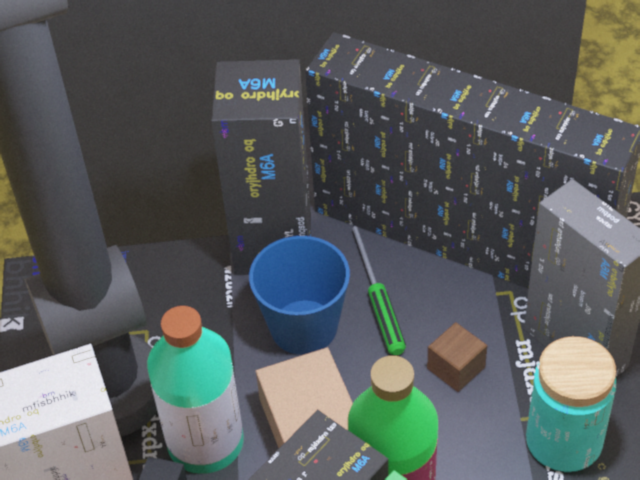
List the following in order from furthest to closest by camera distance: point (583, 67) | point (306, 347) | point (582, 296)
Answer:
point (583, 67) → point (306, 347) → point (582, 296)

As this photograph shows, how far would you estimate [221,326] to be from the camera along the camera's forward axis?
1.23 meters

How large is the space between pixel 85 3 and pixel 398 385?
690 millimetres

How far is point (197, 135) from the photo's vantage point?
1.61 m

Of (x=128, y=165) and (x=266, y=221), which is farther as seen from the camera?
(x=128, y=165)

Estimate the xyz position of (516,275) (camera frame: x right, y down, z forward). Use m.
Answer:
(0.181, 0.033, 1.233)

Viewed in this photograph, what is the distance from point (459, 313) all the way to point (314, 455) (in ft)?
1.03

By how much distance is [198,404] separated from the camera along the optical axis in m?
1.05

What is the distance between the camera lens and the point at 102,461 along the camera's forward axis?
3.359 ft

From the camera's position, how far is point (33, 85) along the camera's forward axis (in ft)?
2.86

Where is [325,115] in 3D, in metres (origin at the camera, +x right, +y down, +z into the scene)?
(0.005, -0.111, 1.196)

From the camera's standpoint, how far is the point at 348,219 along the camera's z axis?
1.29 metres

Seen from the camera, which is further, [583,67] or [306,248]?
[583,67]

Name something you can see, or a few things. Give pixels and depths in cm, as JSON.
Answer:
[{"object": "jar", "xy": [571, 403], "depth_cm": 103.6}]

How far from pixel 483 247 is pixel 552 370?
0.678ft

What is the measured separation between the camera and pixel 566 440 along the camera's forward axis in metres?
1.07

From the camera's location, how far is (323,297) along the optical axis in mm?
1224

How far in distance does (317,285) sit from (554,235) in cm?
23.9
